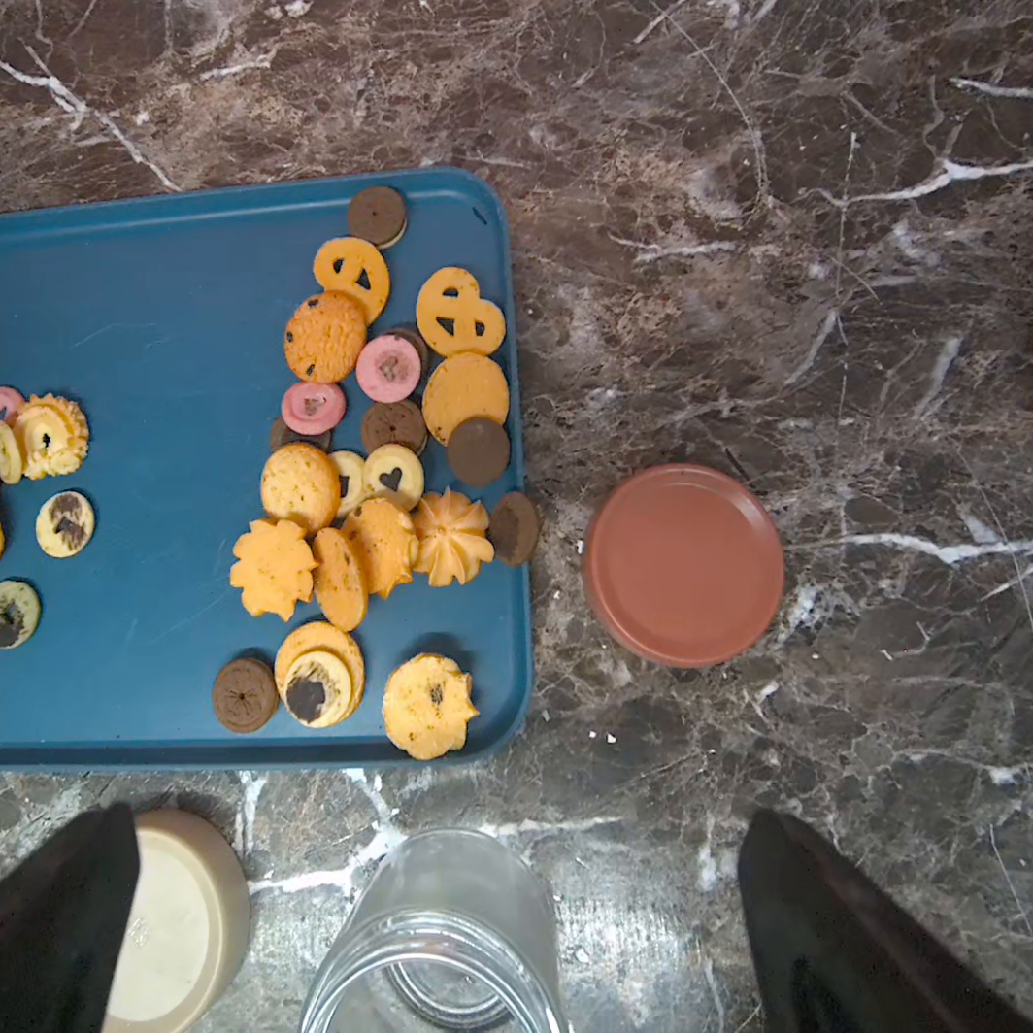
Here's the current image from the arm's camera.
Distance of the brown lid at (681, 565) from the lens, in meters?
~0.279 meters.
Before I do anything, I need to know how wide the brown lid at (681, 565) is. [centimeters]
~8.3 centimeters.
